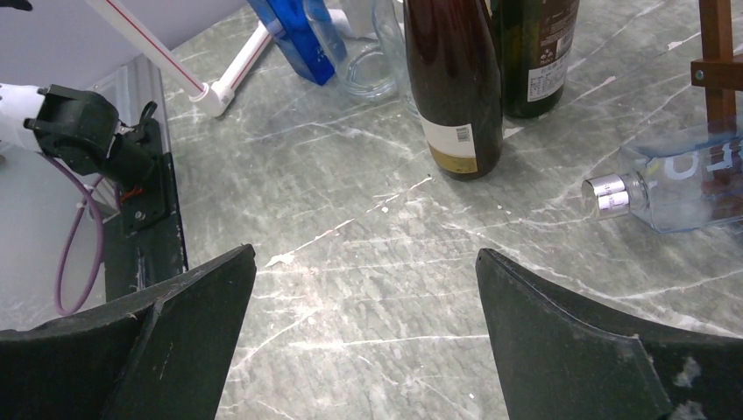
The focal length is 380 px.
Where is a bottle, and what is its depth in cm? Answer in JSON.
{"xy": [452, 63], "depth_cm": 27.2}
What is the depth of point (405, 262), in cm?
39.4
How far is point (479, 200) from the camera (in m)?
0.397
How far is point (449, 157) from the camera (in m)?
0.368
